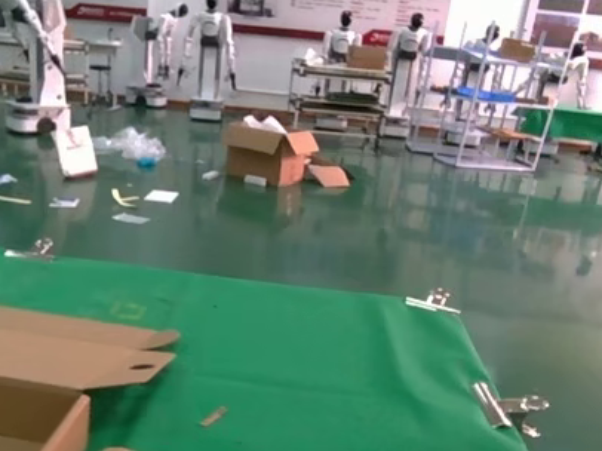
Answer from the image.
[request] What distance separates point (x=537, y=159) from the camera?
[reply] 249.8 in
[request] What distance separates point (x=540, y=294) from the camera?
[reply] 124.7 in
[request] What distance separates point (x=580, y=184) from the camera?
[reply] 228.5 in
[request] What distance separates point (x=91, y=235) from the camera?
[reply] 124.6 in
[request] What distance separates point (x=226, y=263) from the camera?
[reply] 119.4 in
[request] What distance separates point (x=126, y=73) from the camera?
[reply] 275.2 in
